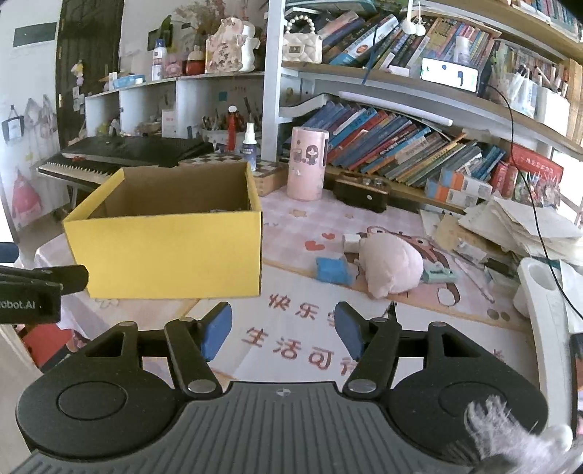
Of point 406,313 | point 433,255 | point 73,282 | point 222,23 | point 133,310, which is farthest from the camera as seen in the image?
point 222,23

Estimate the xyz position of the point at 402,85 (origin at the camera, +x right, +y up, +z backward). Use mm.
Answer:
(319, 414, -581)

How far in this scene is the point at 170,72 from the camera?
2.689ft

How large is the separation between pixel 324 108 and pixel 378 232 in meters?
0.410

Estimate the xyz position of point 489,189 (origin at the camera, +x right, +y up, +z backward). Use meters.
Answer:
(0.535, 0.135, -0.540)

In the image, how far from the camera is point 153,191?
44.8 centimetres

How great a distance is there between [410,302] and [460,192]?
0.421m

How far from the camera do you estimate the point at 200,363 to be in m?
0.066

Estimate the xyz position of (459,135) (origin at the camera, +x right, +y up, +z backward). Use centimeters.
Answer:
(47.5, 28.6, -57.2)

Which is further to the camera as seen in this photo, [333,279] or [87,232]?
[333,279]

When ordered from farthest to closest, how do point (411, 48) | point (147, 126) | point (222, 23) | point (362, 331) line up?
point (147, 126)
point (222, 23)
point (411, 48)
point (362, 331)

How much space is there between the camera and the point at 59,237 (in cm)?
41.9

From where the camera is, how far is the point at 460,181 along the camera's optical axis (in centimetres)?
57.1

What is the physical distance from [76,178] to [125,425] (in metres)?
0.995

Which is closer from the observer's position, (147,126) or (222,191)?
(222,191)

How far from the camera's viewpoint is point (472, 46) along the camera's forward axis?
41.6 cm

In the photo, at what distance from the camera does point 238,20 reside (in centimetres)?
56.5

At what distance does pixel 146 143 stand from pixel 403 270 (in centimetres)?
95.8

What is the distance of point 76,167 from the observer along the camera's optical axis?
31.45 inches

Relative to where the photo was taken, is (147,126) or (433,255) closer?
(433,255)

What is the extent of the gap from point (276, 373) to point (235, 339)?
6.1 centimetres

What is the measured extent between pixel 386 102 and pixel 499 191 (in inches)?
16.38

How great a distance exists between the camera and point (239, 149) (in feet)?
3.016
